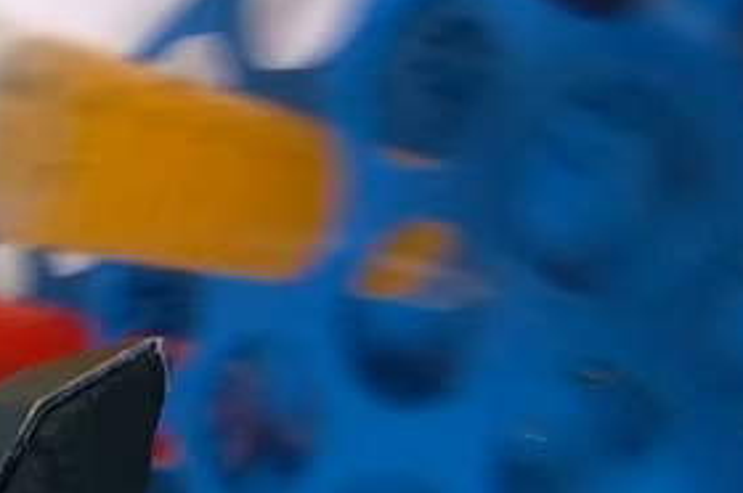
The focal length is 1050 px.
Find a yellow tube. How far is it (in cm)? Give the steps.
Position in the image: (112, 160)
Endpoints: (138, 260), (174, 80)
Span in the image = √((174 − 138)² + (260 − 80)²) = 184 px
Real span ≈ 2.4 cm
Distance from the camera = focal length × real span ÷ span in the image = 1050 × 2.4 ÷ 184 = 13.7 cm
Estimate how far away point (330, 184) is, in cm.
15.8
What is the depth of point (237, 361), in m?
0.18
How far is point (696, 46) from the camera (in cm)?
12.9
